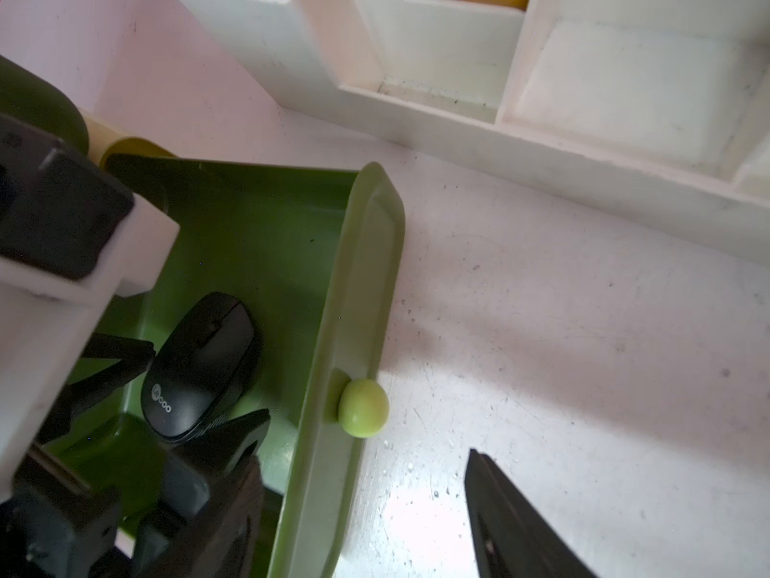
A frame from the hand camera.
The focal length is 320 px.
Edge to edge, the black mouse spans 6 cm.
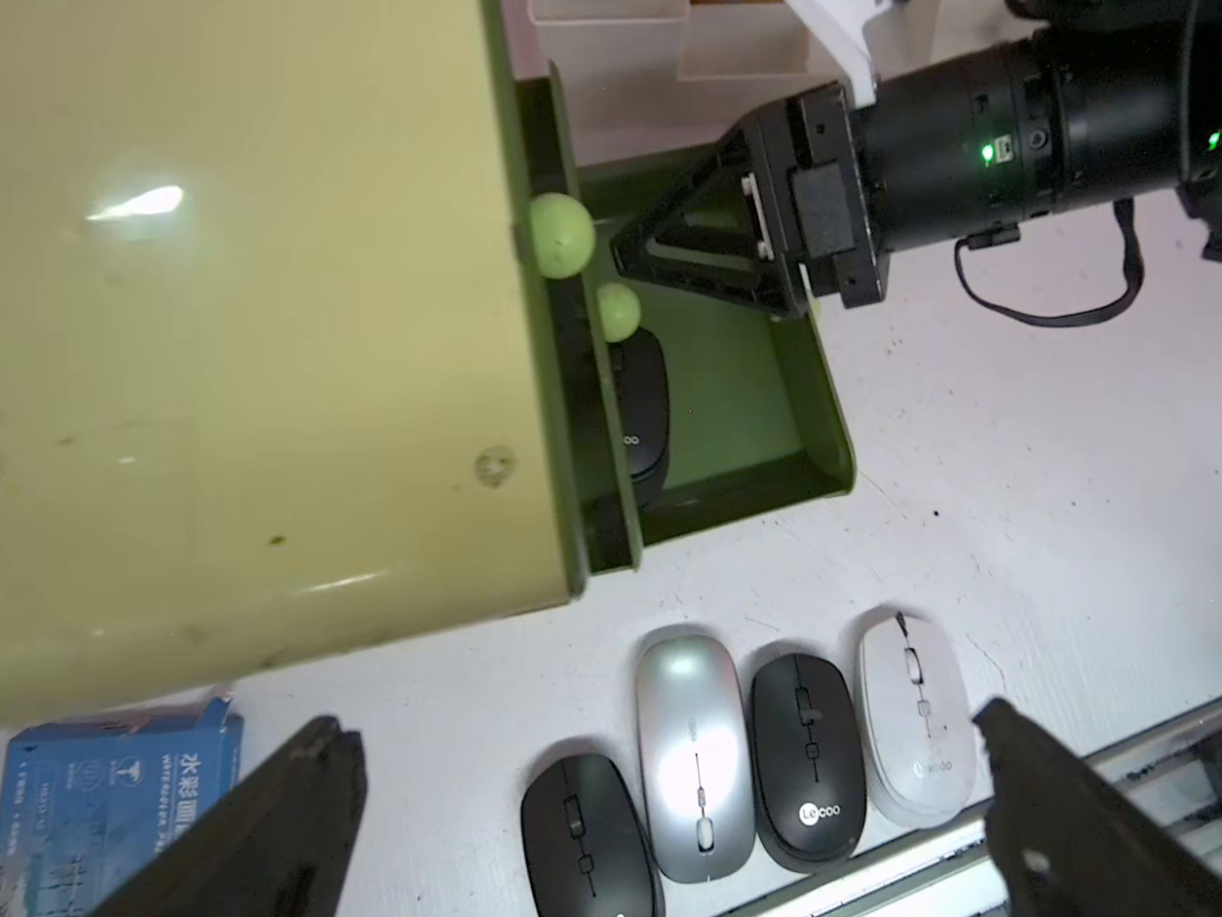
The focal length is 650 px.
Edge to edge, the silver oval plastic mouse at (x=690, y=713) spans 6 cm.
